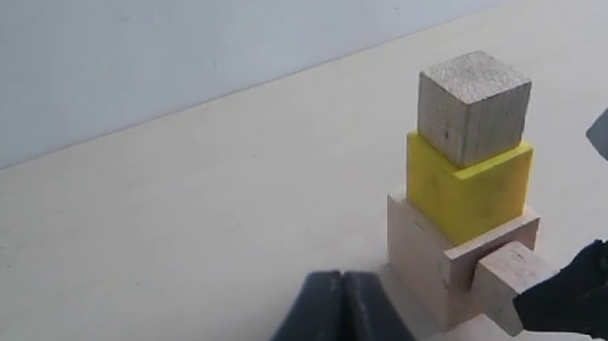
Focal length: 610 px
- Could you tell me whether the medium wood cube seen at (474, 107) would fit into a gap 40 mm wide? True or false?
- false
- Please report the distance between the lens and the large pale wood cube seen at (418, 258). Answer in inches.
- Depth: 16.4 in.
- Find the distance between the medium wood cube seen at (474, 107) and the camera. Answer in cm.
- 33.1 cm.
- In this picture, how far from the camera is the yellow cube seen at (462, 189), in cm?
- 35.4 cm from the camera.
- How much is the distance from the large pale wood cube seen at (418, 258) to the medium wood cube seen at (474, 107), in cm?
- 13.0 cm
